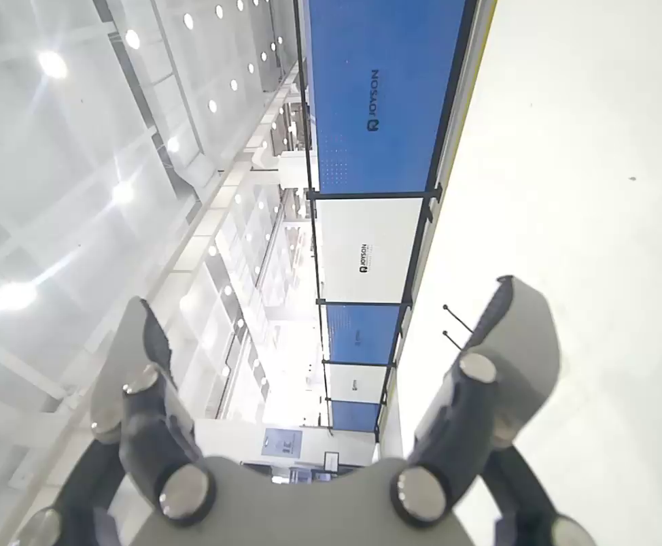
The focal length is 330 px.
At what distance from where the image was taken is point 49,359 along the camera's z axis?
332.8cm

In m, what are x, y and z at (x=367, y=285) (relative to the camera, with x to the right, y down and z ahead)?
(0.404, 0.127, 3.305)

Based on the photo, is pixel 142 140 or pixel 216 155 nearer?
pixel 142 140

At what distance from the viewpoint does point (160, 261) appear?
4814 millimetres

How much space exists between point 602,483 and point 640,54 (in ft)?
0.791

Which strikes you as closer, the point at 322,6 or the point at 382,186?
the point at 322,6

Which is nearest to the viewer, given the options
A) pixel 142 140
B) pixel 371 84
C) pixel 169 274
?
pixel 371 84

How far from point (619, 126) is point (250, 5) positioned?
8.218 m

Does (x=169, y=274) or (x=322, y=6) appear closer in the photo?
(x=322, y=6)

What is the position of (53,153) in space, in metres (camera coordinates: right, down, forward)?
(-2.938, -1.272, 3.095)

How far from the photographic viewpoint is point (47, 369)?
333.4 centimetres

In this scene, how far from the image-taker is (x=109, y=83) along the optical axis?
3.650 m

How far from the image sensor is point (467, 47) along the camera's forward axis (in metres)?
1.933

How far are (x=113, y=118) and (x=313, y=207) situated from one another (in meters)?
3.110

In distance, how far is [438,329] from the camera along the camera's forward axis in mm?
527

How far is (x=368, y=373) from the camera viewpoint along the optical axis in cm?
434.5

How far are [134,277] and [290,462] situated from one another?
13.302 ft

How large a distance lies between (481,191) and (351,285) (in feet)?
9.749

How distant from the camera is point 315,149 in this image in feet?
7.915

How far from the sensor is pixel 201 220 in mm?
5352

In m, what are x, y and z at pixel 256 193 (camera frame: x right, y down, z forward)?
(-1.606, -1.762, 6.743)

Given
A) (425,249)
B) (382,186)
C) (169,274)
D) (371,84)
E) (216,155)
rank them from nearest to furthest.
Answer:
(371,84) < (382,186) < (425,249) < (169,274) < (216,155)

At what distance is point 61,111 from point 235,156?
3.448 m
